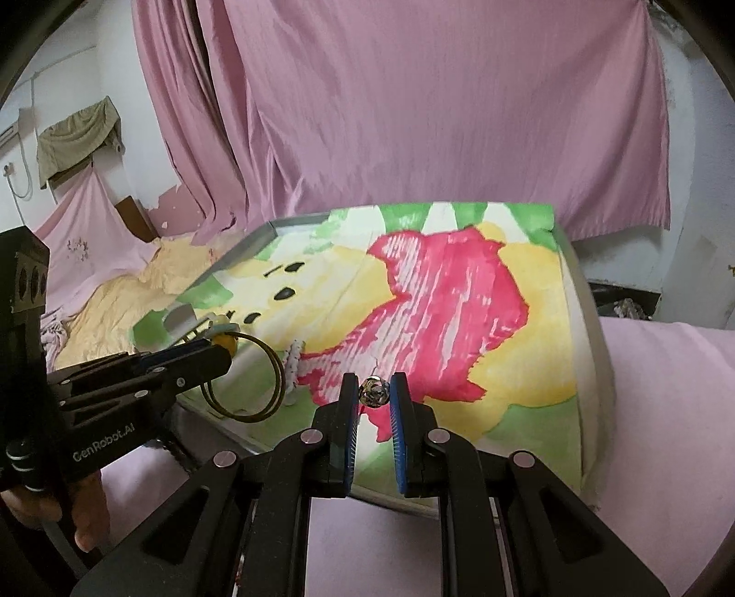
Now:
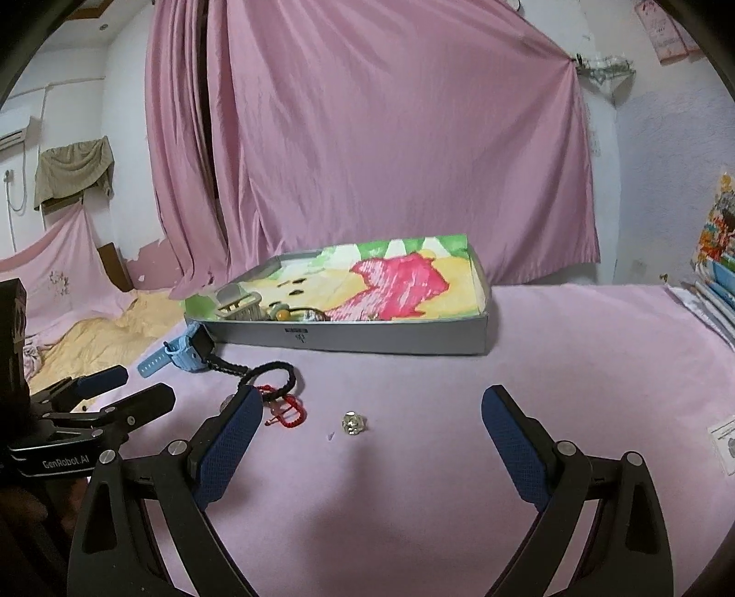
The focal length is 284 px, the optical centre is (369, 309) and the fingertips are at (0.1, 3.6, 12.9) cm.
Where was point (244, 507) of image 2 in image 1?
out of view
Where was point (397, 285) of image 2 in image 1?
[441, 297]
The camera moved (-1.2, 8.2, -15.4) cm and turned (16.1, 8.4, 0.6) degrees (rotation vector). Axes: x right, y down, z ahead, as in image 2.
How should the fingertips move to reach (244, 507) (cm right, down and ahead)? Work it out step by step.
Match in image 1: out of view, so can't triangulate
Depth ≈ 12.1 cm
Right of the camera ≈ -7.1 cm
Down from the camera ≈ 11.3 cm
Offset = (right, down, depth) − fingertips = (-7.1, 11.3, 12.1) − (0.1, 3.6, 12.9) = (-7.2, 7.7, -0.8) cm
Between the fingers? no
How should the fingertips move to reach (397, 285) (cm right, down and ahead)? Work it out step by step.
Match in image 1: (441, 297)
Lens distortion: small
Corrected for the turn = (441, 297) rotated by (-16.1, -8.4, -0.6) degrees = (399, 377)
Shift in y = 377 − 285 = 92 px
Pixels from centre = 377 − 309 = 68 px
Depth = (focal length × move down − pixels from centre × move ahead) / shift = (284 × 8.2 − 68 × (-15.4)) / 92 = (2328.8 − (-1047.2)) / 92 = 3376 / 92 = 36.7 cm
Right of the camera = (x − centre x) × depth / focal length = (397 − 369) × 36.7 / 284 = 3.6 cm
Down from the camera = (y − centre y) × depth / focal length = (285 − 309) × 36.7 / 284 = -3.1 cm
Offset = (right, down, depth) − fingertips = (3.6, -3.1, 36.7) − (0.1, 3.6, 12.9) = (3.5, -6.7, 23.8) cm
Between the fingers? no
